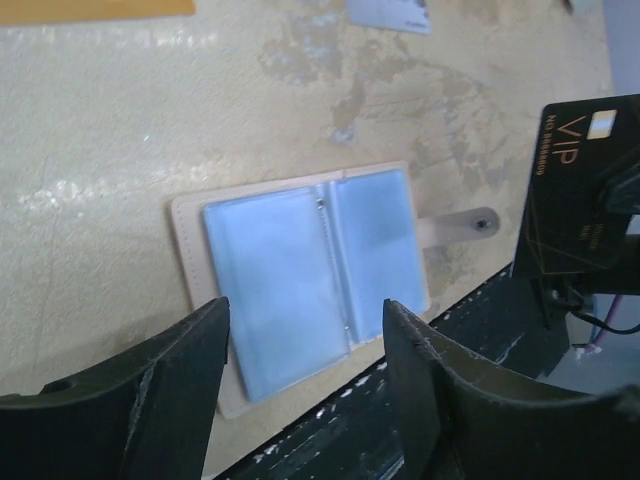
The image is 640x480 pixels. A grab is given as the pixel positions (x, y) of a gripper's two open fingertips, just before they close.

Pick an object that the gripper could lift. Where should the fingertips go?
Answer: [[448, 203], [459, 249]]

